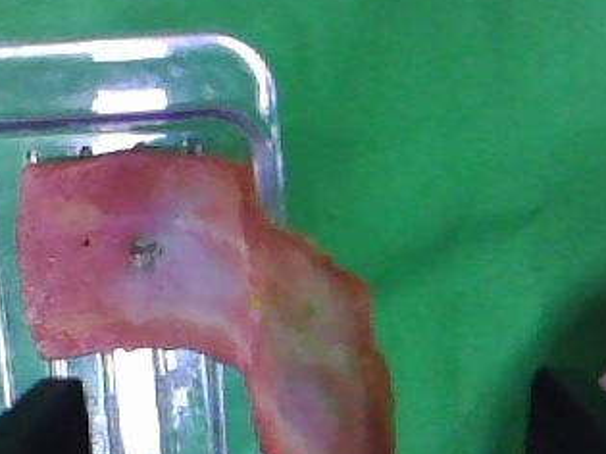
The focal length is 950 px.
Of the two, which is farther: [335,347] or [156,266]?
[156,266]

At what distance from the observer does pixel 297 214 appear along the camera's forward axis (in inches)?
7.85

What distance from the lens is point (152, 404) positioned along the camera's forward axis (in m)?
0.207

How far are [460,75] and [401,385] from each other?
68 millimetres

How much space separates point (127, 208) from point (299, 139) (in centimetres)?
3.8

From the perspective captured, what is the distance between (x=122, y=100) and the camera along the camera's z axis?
153mm

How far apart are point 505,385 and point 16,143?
0.116m

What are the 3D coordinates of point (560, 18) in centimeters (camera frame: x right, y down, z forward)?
(5.3, -4.3, 19.3)

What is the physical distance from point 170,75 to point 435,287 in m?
0.082

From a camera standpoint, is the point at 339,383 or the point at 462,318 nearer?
the point at 339,383

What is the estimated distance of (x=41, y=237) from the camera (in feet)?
0.640

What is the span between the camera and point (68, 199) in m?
0.192

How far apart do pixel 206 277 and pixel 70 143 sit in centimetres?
3.9

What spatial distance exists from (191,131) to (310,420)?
80 millimetres

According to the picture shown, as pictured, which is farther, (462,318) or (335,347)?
(462,318)

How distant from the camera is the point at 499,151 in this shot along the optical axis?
198 mm

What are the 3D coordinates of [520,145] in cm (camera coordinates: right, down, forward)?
(4.5, -1.7, 19.8)

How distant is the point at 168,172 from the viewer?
190 millimetres

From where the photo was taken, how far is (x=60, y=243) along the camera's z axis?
19.5 centimetres

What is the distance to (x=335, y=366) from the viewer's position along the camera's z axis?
0.120m

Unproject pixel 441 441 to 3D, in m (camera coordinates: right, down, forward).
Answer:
(0.030, 0.047, 0.210)
